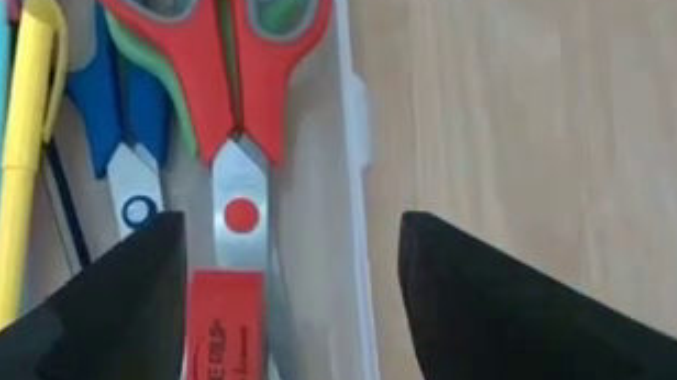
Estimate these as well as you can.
viewer distance to the yellow pencil:
8 in.
camera-to-red eraser distance:
8 in.
the point at (3, 157) depth value:
8 in.
